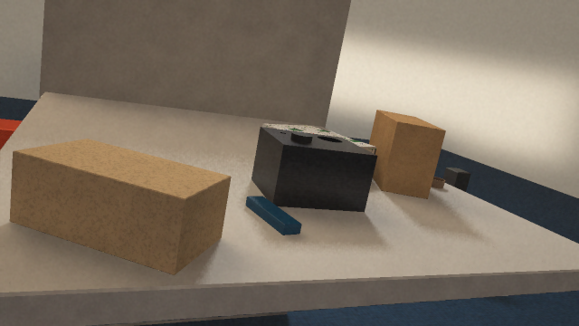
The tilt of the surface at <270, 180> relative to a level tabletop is 90 deg.
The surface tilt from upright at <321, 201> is 0 deg.
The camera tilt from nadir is 77 deg.
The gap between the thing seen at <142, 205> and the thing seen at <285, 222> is 6.9 cm.
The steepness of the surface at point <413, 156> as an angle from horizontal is 90 deg.
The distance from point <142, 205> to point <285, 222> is 17.1 cm.
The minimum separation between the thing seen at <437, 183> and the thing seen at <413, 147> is 3.1 cm.
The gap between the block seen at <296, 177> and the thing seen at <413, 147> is 9.0 cm.
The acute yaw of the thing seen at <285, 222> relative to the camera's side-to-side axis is 57 deg.
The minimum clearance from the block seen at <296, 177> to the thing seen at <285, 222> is 1.4 cm.
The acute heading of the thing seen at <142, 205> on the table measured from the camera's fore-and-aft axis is 77 deg.
